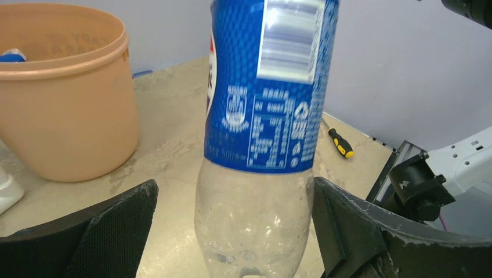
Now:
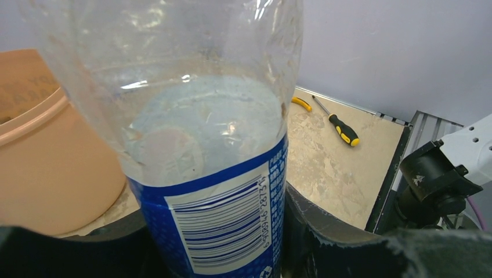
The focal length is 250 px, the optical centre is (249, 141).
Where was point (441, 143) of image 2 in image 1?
[427, 156]
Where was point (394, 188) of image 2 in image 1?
[379, 198]
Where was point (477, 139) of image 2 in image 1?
[456, 155]
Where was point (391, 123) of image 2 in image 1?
[381, 146]
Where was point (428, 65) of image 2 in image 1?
[420, 101]
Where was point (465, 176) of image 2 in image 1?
[443, 184]
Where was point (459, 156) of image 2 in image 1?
[440, 167]
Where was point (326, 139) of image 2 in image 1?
[323, 148]
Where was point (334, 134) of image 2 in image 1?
[331, 145]
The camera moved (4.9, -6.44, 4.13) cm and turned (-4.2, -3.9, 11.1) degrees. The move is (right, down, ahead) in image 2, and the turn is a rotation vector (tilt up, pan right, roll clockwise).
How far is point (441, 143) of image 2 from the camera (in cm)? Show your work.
Same point in image 1: (427, 156)
Lens distortion: small
With the camera's turn undone = (427, 156) rotated by (4.2, 3.9, -11.1) degrees = (452, 100)
Parallax in y = 100 - 143 = -43 px
Pixels from centre = 100 - 141 = -41 px
Depth = (focal length * move down - pixels from centre * move ahead) / parallax = (250 * (-6.44) - (-41) * 4.13) / (-43) = (-1610 - (-169.33)) / (-43) = -1440.67 / (-43) = 33.5 cm
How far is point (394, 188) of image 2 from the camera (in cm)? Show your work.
Same point in image 1: (379, 198)
Lens distortion: small
With the camera's turn undone = (379, 198) rotated by (4.2, 3.9, -11.1) degrees = (407, 153)
Parallax in y = 153 - 188 = -35 px
Pixels from centre = 153 - 141 = 12 px
Depth = (focal length * move down - pixels from centre * move ahead) / parallax = (250 * (-6.44) - 12 * 4.13) / (-35) = (-1610 - 49.56) / (-35) = -1659.56 / (-35) = 47.4 cm
